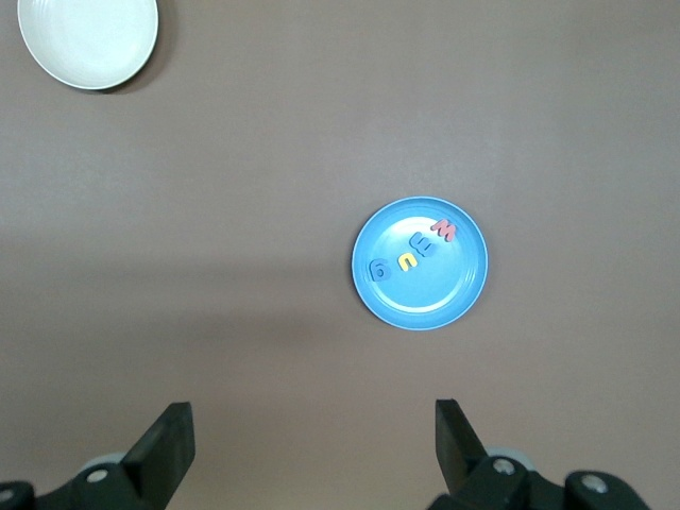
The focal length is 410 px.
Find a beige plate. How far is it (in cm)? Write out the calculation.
Pixel: (88, 37)
Edges: (26, 45), (154, 45)
Apparent size = 154 - 26 = 128 px
Physical size ≈ 17.9 cm
Depth = focal length · physical size / apparent size = 410 · 17.9 / 128 = 57.3 cm
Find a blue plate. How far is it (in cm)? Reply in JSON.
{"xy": [425, 291], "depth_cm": 61.5}
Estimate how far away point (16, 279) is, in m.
0.638
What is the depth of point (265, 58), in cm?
59.4
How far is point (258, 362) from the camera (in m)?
0.642
